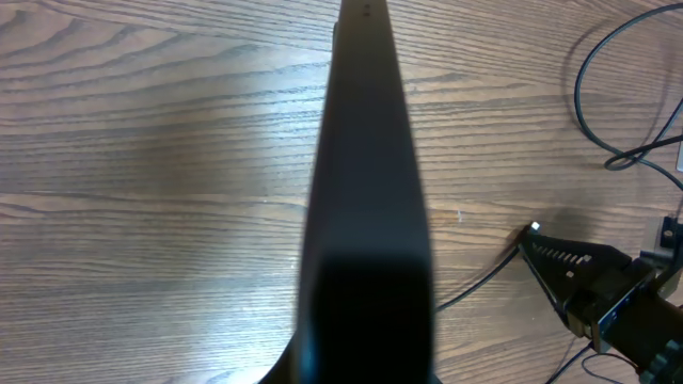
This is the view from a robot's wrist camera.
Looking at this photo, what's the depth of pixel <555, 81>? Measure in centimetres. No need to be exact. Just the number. 35
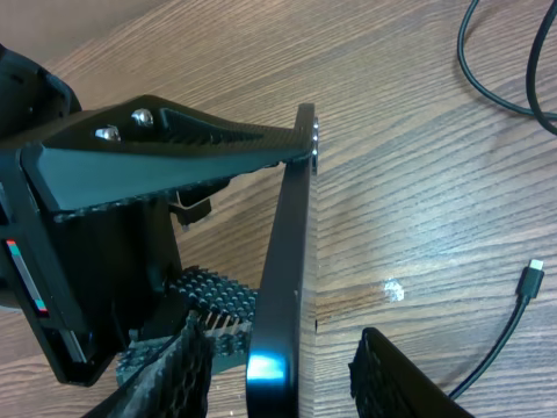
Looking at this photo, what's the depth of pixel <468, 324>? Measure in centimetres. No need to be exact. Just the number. 27
